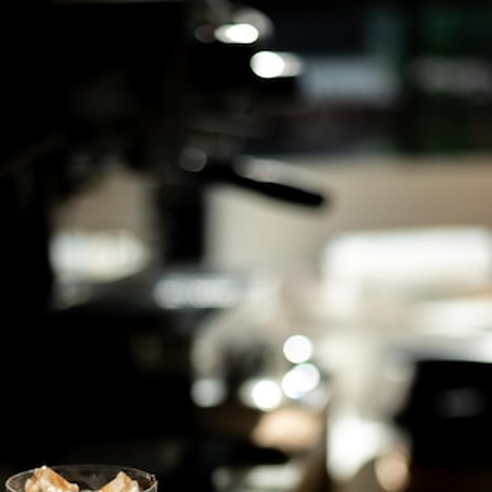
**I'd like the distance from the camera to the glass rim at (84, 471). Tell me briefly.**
97.0 centimetres, roughly.

